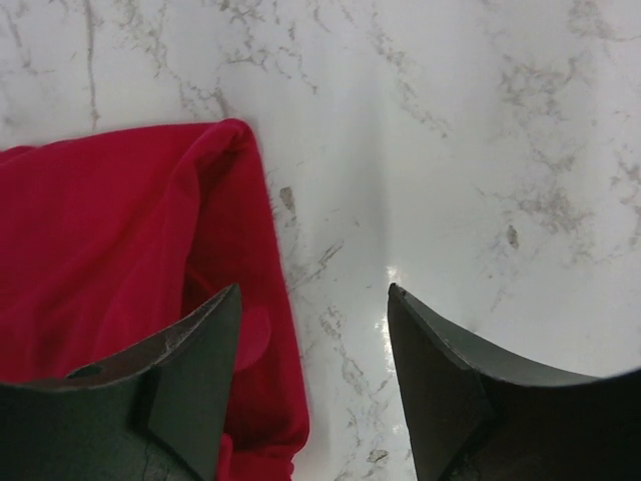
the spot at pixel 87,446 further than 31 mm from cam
Yes.
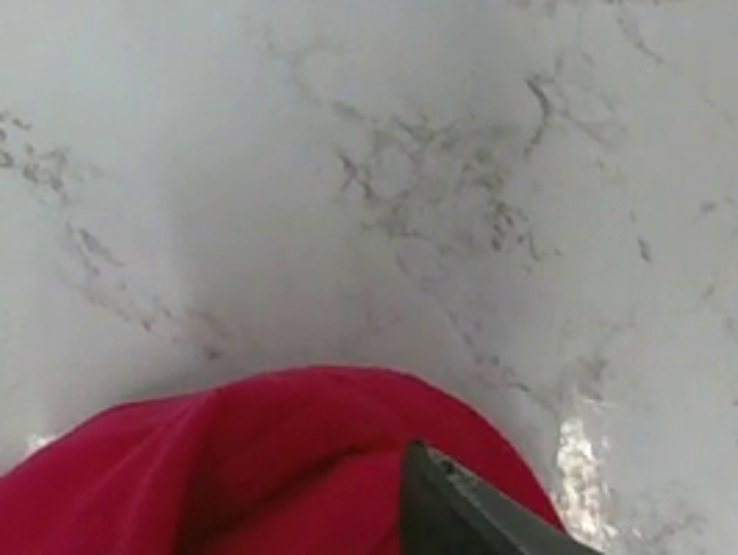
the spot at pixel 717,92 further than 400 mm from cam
No.
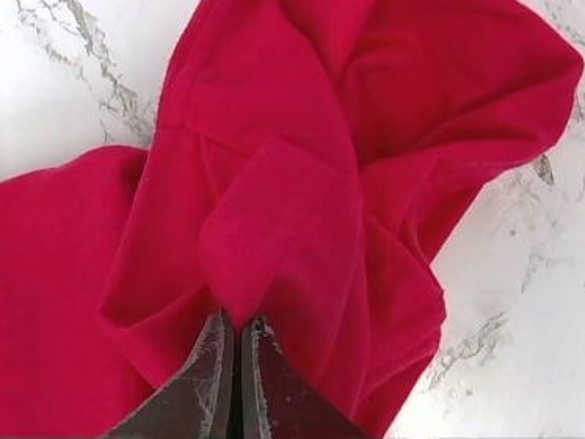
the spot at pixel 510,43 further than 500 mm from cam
No.
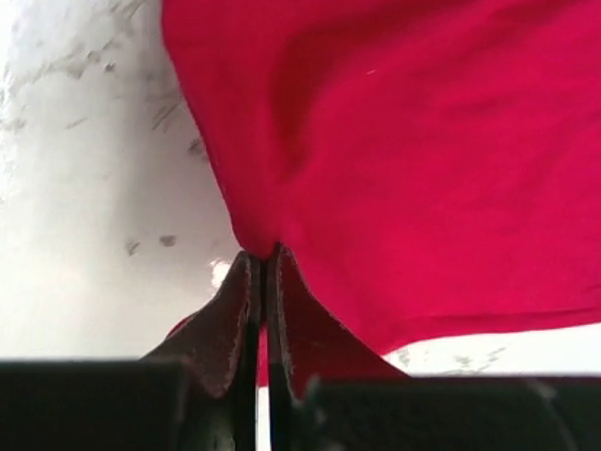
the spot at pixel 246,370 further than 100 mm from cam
No.
